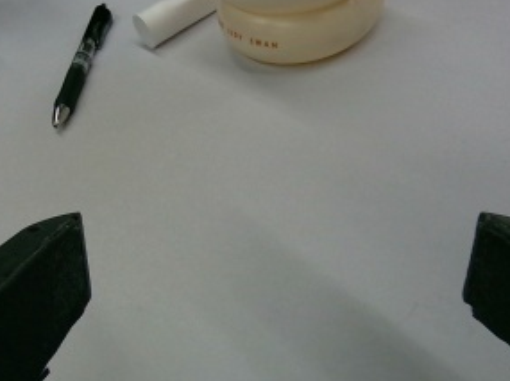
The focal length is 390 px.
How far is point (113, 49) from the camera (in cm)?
29.1
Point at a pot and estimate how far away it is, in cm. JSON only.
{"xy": [299, 18], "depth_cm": 20.9}
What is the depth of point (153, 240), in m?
0.180
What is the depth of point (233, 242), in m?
0.172
